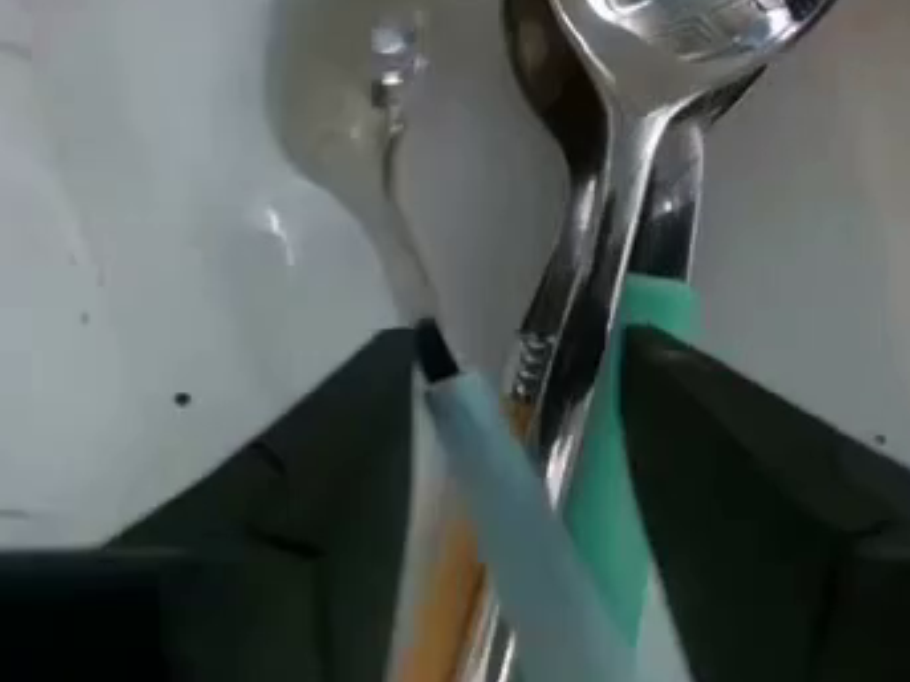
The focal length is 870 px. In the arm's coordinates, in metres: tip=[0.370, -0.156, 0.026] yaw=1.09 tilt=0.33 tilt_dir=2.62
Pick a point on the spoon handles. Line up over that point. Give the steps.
Spoon handles: at (542, 452)
Spot straight below the gripper: (532, 372)
Gap right in the picture ≈ 0.002 m
Gap up in the picture ≈ -0.009 m
Picture right, in the arm's axes = (cos(yaw), sin(yaw)) = (cos(1.09), sin(1.09)) = (0.462, 0.887)
Picture up, in the arm's axes = (-sin(yaw), cos(yaw)) = (-0.887, 0.462)
Move = gap right × picture right + gap up × picture up = 0.002 × (0.462, 0.887) + (-0.009) × (-0.887, 0.462) = (0.009, -0.002) m
New position = tip + move = (0.370, -0.156) + (0.009, -0.002) = (0.379, -0.158) m
Distance to move = √(0.009² + (-0.002)²) = 0.009 m
Lined up to begin with (within 0.02 m)? 0.009 < 0.02, so yes
